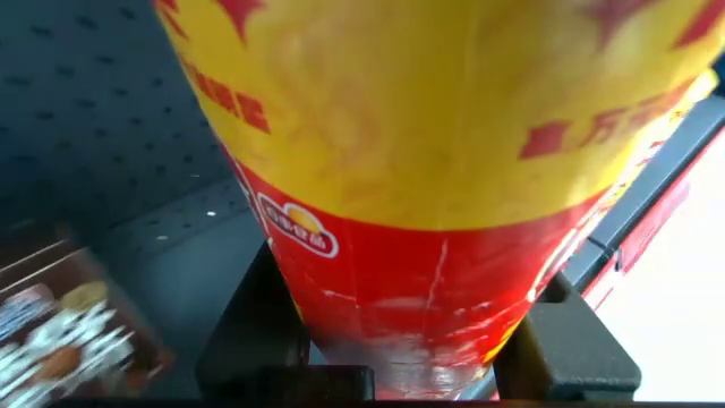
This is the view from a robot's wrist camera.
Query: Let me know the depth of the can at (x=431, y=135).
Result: 1.5in
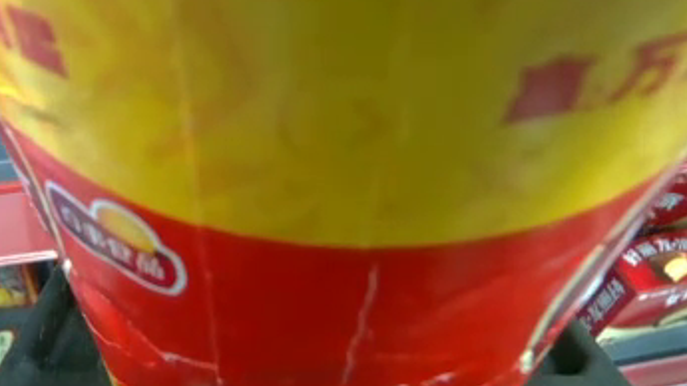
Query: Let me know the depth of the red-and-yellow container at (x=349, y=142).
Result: 1.6in
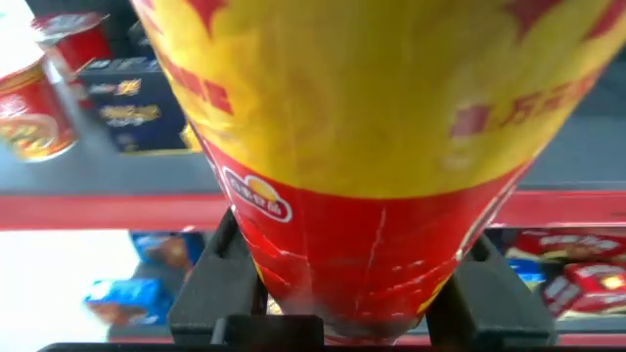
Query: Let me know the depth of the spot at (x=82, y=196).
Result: 11.7in
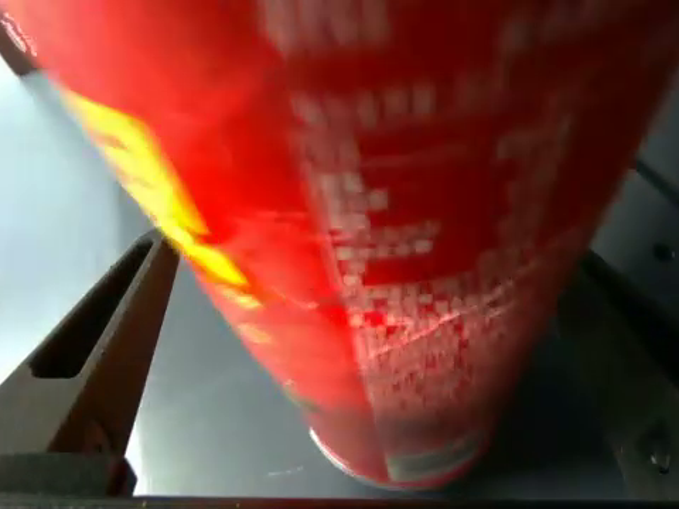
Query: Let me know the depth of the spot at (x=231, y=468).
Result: 6.0in
